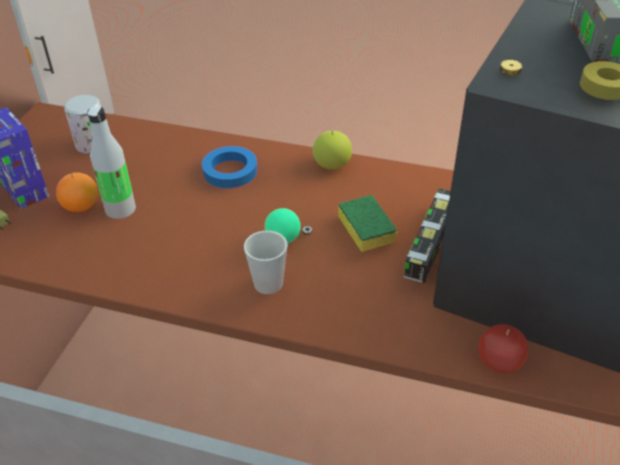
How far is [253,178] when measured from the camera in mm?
1503

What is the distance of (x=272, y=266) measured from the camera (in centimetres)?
120.8

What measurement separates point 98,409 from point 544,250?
0.667 metres

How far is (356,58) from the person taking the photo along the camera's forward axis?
3277 mm

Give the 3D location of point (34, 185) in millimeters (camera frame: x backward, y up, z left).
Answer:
(-1431, 94, 551)

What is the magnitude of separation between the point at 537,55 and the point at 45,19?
6.308 feet

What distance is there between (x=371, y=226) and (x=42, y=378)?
1145 millimetres

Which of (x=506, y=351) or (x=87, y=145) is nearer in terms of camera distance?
(x=506, y=351)

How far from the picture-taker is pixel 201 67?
323.7 centimetres

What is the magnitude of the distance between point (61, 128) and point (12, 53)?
0.193 m

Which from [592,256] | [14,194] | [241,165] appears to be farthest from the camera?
[241,165]

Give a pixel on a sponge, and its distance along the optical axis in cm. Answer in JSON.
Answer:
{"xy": [367, 223], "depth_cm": 134.7}

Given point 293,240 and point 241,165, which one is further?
point 241,165

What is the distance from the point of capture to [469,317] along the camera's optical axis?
47.67 inches

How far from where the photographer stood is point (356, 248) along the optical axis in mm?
1346

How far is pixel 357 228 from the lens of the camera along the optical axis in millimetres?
1338

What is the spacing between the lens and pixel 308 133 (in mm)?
2847

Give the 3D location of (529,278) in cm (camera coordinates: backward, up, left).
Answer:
(-109.6, -7.0, -33.6)
